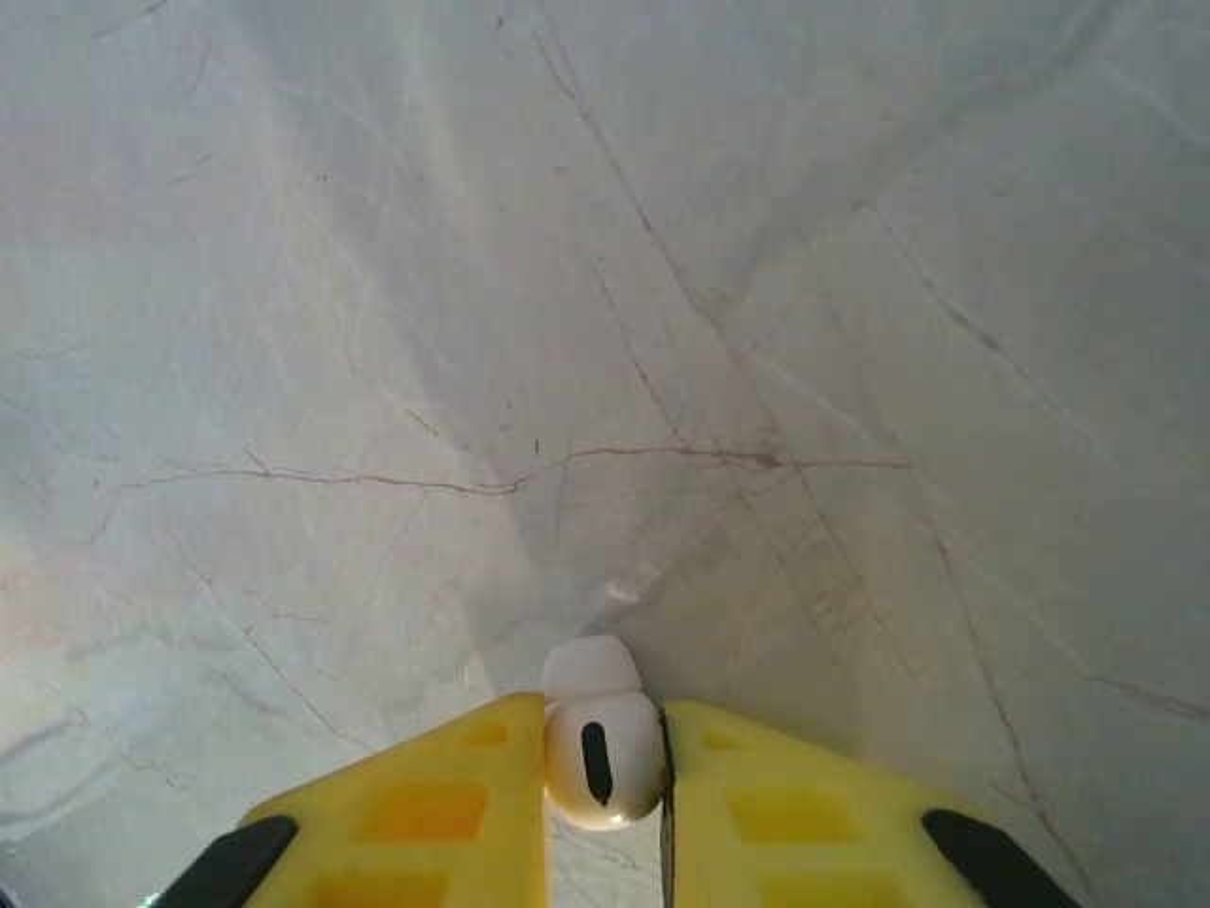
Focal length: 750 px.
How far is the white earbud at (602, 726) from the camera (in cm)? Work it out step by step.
Actual span ≈ 2.2 cm
Edge pixels: (601, 636), (605, 827)
Span in the image = √((605 - 601)² + (827 - 636)²) = 191 px
Depth = focal length · actual span / span in the image = 750 · 2.2 / 191 = 8.6 cm
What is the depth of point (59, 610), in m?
0.215
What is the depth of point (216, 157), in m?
0.123
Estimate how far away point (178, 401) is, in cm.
14.8
